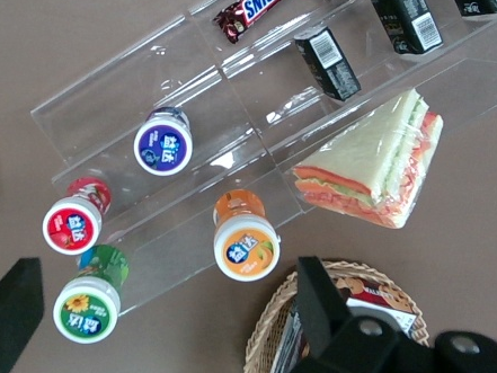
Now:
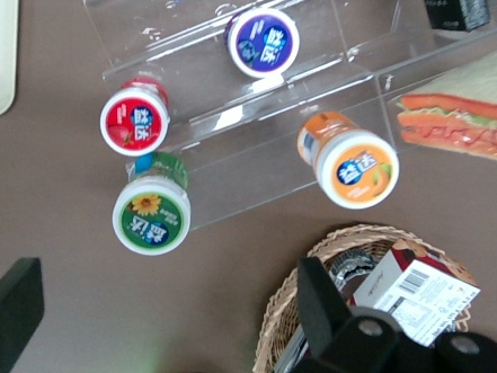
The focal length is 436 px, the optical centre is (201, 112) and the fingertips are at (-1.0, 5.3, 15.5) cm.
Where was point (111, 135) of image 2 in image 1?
[54, 241]
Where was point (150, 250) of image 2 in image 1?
[89, 339]
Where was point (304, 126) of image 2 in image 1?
[216, 205]
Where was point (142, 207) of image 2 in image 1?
[74, 306]
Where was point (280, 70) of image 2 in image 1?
[181, 166]
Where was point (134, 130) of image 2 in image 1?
[72, 234]
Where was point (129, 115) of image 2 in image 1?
[65, 223]
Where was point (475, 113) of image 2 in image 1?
[338, 184]
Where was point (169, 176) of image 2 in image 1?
[97, 274]
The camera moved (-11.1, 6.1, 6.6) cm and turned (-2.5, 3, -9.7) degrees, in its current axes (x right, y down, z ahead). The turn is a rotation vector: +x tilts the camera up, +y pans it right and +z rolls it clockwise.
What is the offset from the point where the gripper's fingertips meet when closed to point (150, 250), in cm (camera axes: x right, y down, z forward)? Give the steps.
Match in image 1: (89, 339)
Lens distortion: small
Corrected for the turn = (89, 339) rotated by (2.5, -3, 9.7) degrees = (32, 295)
Shift in x = 32 - 150 = -118 px
Pixels from centre = 32 - 201 = -169 px
Depth = (focal length * move right - pixels from centre * move ahead) / shift = (436 * (-11.1) - (-169) * 6.6) / (-118) = (-4839.6 - (-1115.4)) / (-118) = -3724.2 / (-118) = 31.6 cm
Right of the camera = (x - centre x) * depth / focal length = (150 - 201) * 31.6 / 436 = -3.7 cm
Down from the camera = (y - centre y) * depth / focal length = (250 - 112) * 31.6 / 436 = 10.0 cm
Offset = (right, down, depth) - fingertips = (-3.7, 10.0, 31.6) - (-1.0, 5.3, 15.5) = (-2.7, 4.7, 16.1) cm
Between the fingers? no
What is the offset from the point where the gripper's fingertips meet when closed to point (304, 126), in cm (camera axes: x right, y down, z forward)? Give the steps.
Match in image 1: (216, 205)
Lens distortion: small
Corrected for the turn = (216, 205) rotated by (2.5, -3, 9.7) degrees = (179, 185)
Shift in x = 179 - 304 = -125 px
Pixels from centre = 179 - 201 = -22 px
Depth = (focal length * move right - pixels from centre * move ahead) / shift = (436 * (-11.1) - (-22) * 6.6) / (-125) = (-4839.6 - (-145.2)) / (-125) = -4694.4 / (-125) = 37.6 cm
Right of the camera = (x - centre x) * depth / focal length = (304 - 201) * 37.6 / 436 = 8.9 cm
Down from the camera = (y - centre y) * depth / focal length = (126 - 112) * 37.6 / 436 = 1.2 cm
Offset = (right, down, depth) - fingertips = (8.9, 1.2, 37.6) - (-1.0, 5.3, 15.5) = (9.9, -4.1, 22.1) cm
Between the fingers? no
